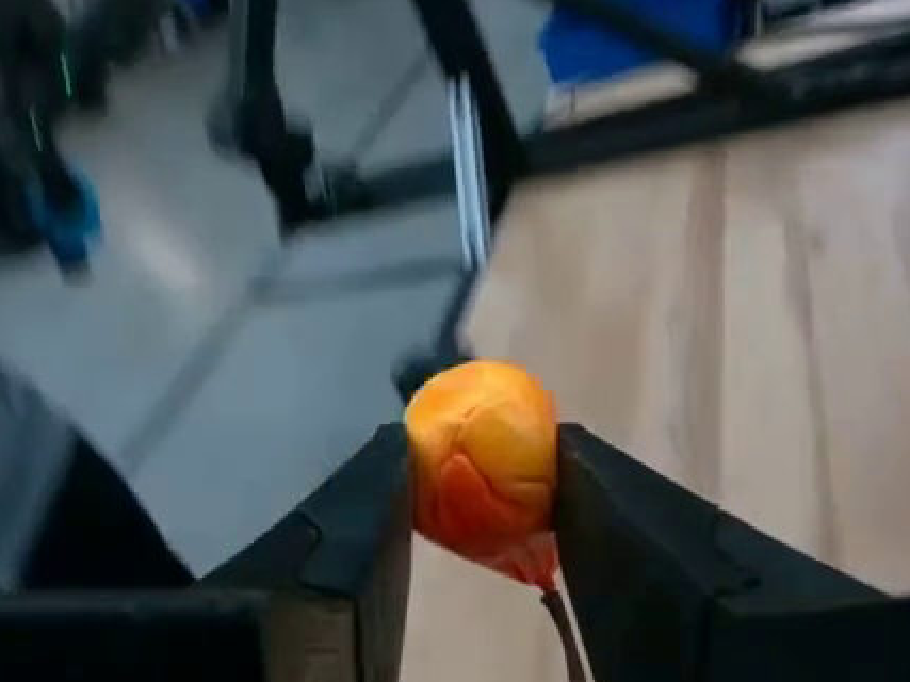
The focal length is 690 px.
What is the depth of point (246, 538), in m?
1.763
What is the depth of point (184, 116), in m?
5.265
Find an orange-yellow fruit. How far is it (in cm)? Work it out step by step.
Position in the image: (480, 416)
Edge pixels: (477, 559), (483, 361)
Size in pixels = √((483 − 477)² + (559 − 361)²) = 198 px
Real size ≈ 2.9 cm
Depth = focal length × real size / size in pixels = 690 × 2.9 / 198 = 10.1 cm
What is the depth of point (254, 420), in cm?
213.9
